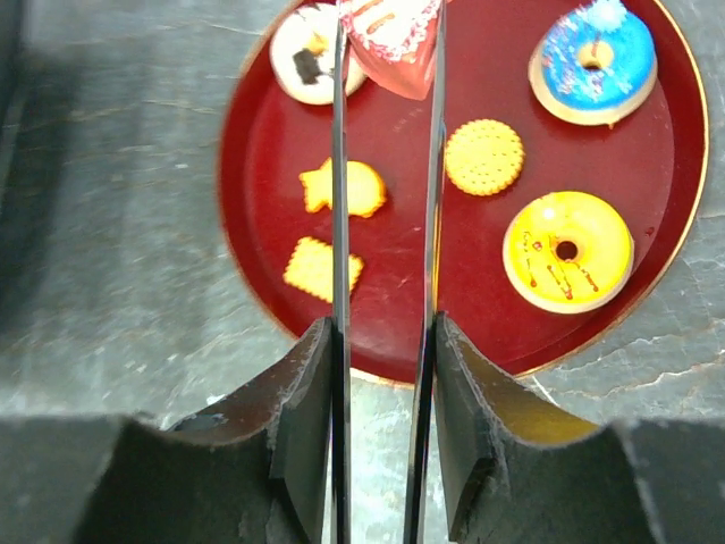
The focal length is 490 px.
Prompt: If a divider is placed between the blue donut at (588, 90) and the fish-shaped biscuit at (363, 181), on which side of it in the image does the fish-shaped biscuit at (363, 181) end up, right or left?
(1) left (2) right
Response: (1)

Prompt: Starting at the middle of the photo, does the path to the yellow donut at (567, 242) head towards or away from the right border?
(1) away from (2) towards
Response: (2)

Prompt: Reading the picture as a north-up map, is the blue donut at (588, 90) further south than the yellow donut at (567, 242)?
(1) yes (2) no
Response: (2)

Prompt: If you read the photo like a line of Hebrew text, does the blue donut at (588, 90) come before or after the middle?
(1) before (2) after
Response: (1)

